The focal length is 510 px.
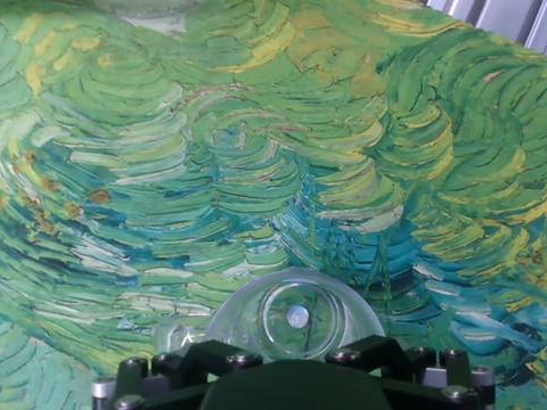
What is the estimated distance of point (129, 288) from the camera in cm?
37.7

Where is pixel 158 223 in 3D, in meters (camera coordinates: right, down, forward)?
(-0.083, 0.014, 0.378)

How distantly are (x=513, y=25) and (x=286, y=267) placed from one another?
0.24 m

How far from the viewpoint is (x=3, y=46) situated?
1.276 ft

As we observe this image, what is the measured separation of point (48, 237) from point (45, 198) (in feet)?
0.09

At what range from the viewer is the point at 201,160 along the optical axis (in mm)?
378

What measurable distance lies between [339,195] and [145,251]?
14.6 centimetres

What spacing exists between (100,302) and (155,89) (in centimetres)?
15.8

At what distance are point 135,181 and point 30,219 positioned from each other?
8.0cm

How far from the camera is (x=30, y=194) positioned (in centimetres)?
38.5

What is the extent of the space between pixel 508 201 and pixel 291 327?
18.2 cm

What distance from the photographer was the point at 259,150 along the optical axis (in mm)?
376

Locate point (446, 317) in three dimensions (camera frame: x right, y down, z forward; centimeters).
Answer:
(12.4, 8.1, 36.5)

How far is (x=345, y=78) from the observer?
1.229 feet

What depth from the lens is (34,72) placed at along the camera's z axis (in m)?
0.39

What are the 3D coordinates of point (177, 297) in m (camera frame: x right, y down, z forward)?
(-0.069, 0.067, 0.375)

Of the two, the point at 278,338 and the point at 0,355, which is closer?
the point at 278,338

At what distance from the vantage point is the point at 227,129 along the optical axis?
378mm

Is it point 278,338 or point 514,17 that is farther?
point 514,17

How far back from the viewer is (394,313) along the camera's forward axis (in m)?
0.37
